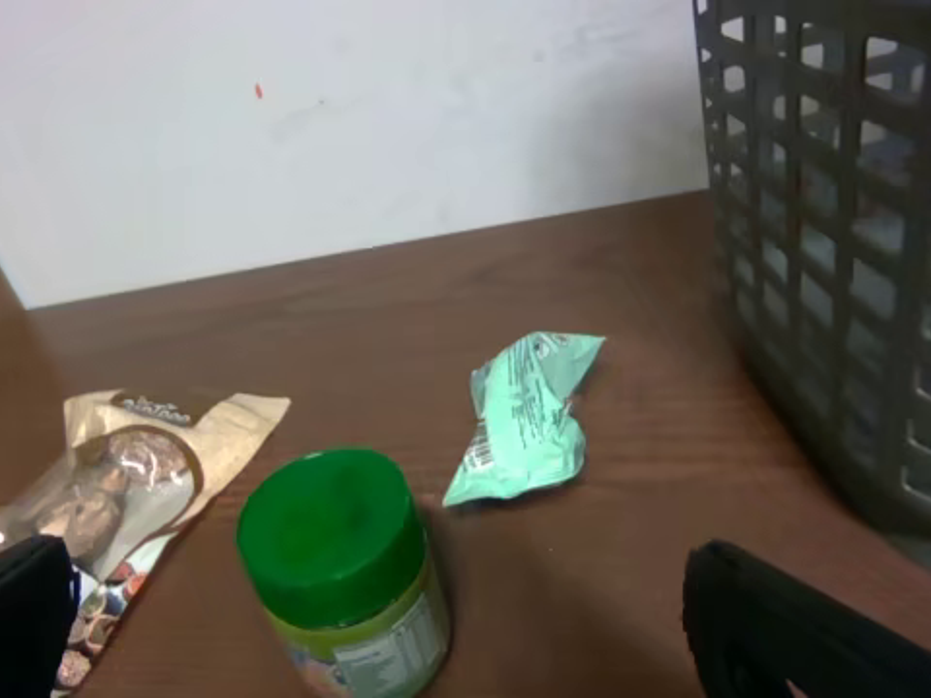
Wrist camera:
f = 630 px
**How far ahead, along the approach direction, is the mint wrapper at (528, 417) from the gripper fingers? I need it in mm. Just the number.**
183

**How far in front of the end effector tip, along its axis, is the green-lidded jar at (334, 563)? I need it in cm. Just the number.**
8.6

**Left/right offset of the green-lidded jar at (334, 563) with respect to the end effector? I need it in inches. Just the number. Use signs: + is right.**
-0.5

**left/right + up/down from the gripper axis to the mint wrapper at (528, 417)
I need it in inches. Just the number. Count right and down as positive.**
[2.8, 3.5]

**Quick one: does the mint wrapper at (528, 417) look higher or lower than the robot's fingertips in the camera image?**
higher

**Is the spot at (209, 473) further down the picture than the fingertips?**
no

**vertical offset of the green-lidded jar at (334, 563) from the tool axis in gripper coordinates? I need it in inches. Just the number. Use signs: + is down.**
3.3

